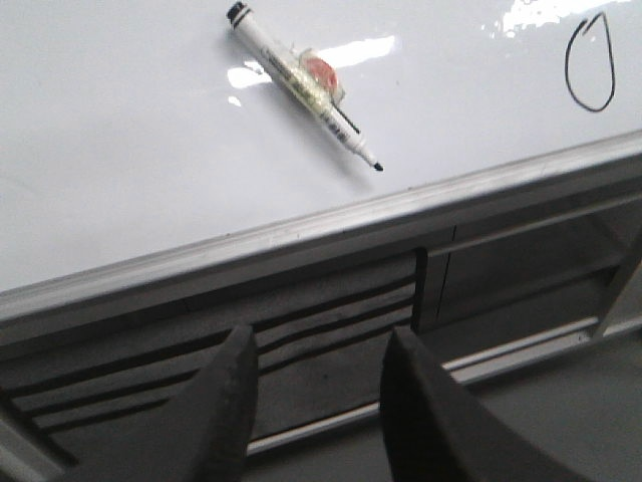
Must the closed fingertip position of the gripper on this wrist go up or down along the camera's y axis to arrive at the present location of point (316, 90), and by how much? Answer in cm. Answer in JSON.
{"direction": "up", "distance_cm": 11.5}

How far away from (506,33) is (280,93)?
0.551 ft

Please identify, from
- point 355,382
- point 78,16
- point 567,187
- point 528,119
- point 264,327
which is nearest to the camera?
point 78,16

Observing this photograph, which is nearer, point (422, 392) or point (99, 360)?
point (422, 392)

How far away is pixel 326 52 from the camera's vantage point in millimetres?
331

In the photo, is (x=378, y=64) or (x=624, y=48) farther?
(x=624, y=48)

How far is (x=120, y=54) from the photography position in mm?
306

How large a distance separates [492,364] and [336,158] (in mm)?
499

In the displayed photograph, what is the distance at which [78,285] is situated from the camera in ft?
1.069

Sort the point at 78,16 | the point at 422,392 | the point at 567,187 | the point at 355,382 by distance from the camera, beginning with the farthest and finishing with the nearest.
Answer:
the point at 355,382, the point at 567,187, the point at 78,16, the point at 422,392

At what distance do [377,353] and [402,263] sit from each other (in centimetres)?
15.2

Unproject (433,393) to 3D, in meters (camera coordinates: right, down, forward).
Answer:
(0.019, 0.029, 0.084)

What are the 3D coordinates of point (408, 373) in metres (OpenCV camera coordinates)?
(0.016, 0.029, 0.093)

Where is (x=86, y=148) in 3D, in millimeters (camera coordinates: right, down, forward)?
(-147, -45, 312)

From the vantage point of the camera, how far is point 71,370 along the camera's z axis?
42.7 cm

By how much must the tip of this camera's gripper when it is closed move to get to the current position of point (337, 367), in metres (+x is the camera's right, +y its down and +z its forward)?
(0.019, 0.133, 0.448)

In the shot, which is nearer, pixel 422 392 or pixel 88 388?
pixel 422 392

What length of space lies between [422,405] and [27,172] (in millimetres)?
304

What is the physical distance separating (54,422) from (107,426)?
5.1cm

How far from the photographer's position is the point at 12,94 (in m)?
0.298

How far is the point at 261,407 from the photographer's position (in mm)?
579

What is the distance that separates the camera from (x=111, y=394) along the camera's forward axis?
464 mm

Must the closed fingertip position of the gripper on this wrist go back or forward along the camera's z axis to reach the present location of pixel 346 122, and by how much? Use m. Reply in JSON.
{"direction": "forward", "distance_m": 0.204}

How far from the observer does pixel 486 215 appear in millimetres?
435

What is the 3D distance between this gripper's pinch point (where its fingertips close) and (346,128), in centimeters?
22.4

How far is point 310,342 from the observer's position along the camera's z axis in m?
0.509

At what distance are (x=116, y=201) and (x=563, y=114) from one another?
0.328m
